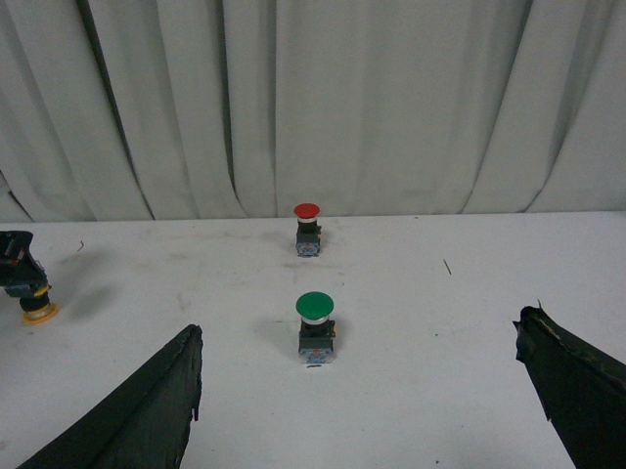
From the wrist camera view, how far is the green-capped button near (x=314, y=305) from the fingertips, in centimetres? Answer in JSON. -> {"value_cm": 29.4}
